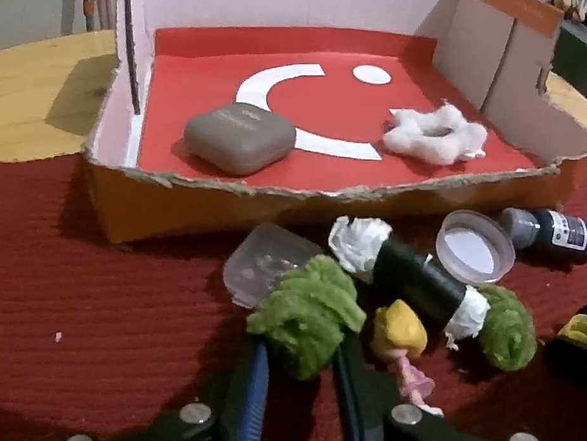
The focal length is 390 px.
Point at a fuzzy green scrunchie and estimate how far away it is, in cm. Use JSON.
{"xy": [304, 318], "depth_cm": 11.0}
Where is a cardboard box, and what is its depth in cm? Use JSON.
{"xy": [491, 37], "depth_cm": 25.5}
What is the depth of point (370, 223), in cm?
14.1
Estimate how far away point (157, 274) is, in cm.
15.2
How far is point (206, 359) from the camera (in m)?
0.132
